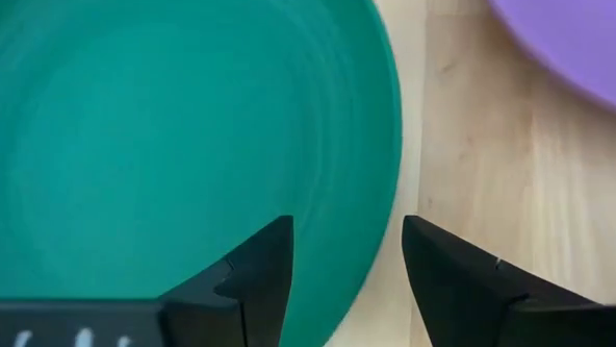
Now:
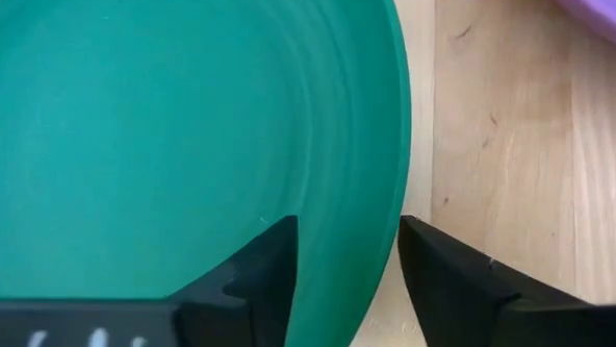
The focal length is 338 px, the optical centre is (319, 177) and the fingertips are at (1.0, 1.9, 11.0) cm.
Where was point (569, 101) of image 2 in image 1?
[530, 127]
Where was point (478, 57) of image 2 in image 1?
[459, 89]
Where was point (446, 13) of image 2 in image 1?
[435, 52]
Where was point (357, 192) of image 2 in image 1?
[358, 192]
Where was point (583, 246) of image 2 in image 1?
[537, 239]
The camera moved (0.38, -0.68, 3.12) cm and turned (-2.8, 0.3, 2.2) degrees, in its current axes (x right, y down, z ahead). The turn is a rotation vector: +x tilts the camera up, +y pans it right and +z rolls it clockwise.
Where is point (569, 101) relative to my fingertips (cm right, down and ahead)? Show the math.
Same point in image 1: (530, 127)
Lens distortion: small
Without the rotation = (530, 127) rotated by (2.8, -0.3, -2.2) degrees = (527, 102)
Parallax in x = 527 − 569 = -42 px
Pixels from centre = 527 − 319 = 208 px
Depth = (focal length × move right − pixels from centre × move ahead) / parallax = (338 × 0.38 − 208 × 3.12) / (-42) = (128.44 − 648.96) / (-42) = -520.52 / (-42) = 12.4 cm
Right of the camera = (x − centre x) × depth / focal length = (569 − 319) × 12.4 / 338 = 9.2 cm
Down from the camera = (y − centre y) × depth / focal length = (101 − 177) × 12.4 / 338 = -2.8 cm
From the fingertips = (right, down, depth) − fingertips = (9.2, -2.8, 12.4) − (1.0, 1.9, 11.0) = (8.2, -4.7, 1.4) cm
Is that point where the fingertips would close? no
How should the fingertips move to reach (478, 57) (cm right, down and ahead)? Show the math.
Same point in image 1: (459, 89)
Lens distortion: small
Without the rotation = (459, 89) rotated by (2.8, -0.3, -2.2) degrees = (455, 66)
Parallax in x = 455 − 478 = -23 px
Pixels from centre = 455 − 319 = 136 px
Depth = (focal length × move right − pixels from centre × move ahead) / parallax = (338 × 0.38 − 136 × 3.12) / (-23) = (128.44 − 424.32) / (-23) = -295.88 / (-23) = 12.9 cm
Right of the camera = (x − centre x) × depth / focal length = (478 − 319) × 12.9 / 338 = 6.1 cm
Down from the camera = (y − centre y) × depth / focal length = (57 − 177) × 12.9 / 338 = -4.6 cm
From the fingertips = (right, down, depth) − fingertips = (6.1, -4.6, 12.9) − (1.0, 1.9, 11.0) = (5.1, -6.5, 1.9) cm
Is that point where the fingertips would close? no
